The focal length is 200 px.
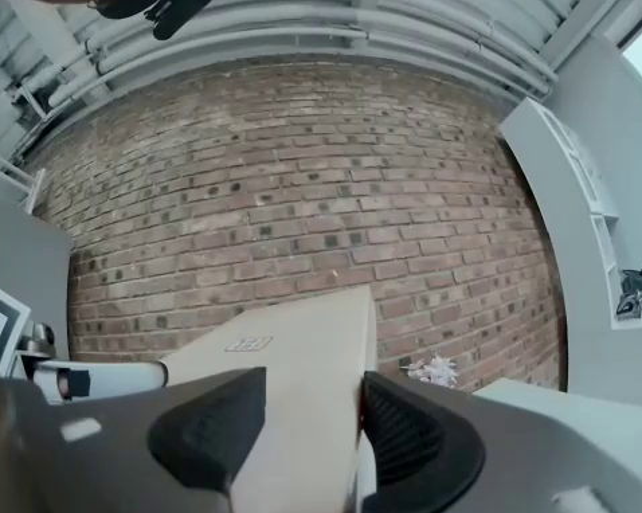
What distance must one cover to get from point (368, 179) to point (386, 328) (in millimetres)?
506

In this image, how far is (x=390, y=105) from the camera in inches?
33.14

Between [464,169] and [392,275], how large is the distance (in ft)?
2.12

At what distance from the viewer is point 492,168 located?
82.6cm

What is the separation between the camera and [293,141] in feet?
2.33

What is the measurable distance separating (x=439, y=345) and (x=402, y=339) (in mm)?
144

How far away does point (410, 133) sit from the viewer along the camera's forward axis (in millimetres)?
798

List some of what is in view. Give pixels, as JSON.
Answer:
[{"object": "folder", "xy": [293, 431]}]

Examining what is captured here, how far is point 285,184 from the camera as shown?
0.66 metres

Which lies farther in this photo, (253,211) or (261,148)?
(261,148)

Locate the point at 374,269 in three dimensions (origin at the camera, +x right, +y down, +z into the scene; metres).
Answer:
(0.163, 0.038, 0.610)

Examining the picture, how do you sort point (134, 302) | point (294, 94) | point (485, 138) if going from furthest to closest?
point (485, 138)
point (294, 94)
point (134, 302)

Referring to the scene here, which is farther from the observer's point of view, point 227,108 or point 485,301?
point 227,108

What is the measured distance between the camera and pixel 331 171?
0.69m

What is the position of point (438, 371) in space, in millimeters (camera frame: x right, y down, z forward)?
(298, 281, 420)

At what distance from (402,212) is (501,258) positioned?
19.37 inches

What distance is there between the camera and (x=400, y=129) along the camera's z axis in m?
0.80

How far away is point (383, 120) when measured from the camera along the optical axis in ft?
2.63
